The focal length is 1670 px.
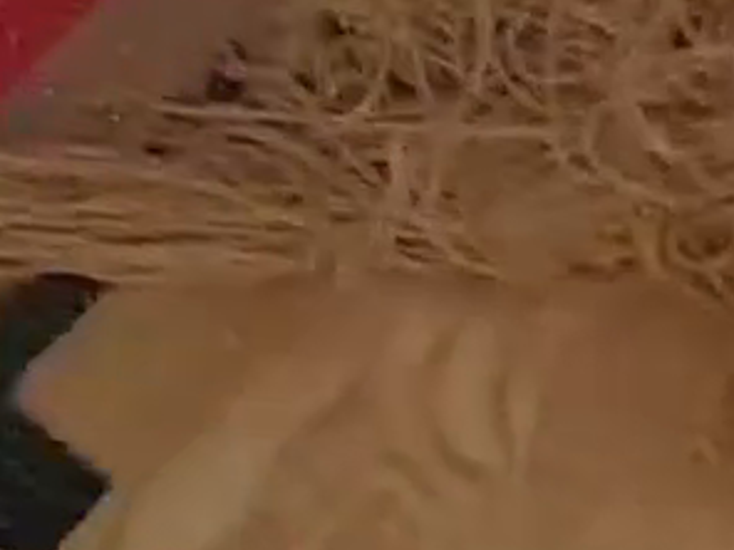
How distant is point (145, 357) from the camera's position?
0.46 metres

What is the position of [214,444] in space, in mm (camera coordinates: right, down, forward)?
(-41, 46, 457)

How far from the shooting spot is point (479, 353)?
0.46 metres

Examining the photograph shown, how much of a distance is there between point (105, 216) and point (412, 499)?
11.6 centimetres

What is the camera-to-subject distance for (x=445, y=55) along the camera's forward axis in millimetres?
471

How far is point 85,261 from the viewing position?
1.523 ft

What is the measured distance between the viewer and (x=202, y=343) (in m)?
0.46

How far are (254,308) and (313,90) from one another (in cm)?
6.5

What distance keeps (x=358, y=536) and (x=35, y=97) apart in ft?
0.51

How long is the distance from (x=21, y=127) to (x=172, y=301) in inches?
2.61

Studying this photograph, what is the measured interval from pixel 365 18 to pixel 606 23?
0.07 m

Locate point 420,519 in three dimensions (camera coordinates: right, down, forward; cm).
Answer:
(1.4, 6.4, 44.5)

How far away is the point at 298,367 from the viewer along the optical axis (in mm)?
461

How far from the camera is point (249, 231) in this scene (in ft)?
1.53

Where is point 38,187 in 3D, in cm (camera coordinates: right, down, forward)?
(-9.2, -2.5, 46.9)

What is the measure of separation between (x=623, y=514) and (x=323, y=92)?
0.14 m

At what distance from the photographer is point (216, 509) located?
0.45 meters

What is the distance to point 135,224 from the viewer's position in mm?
469
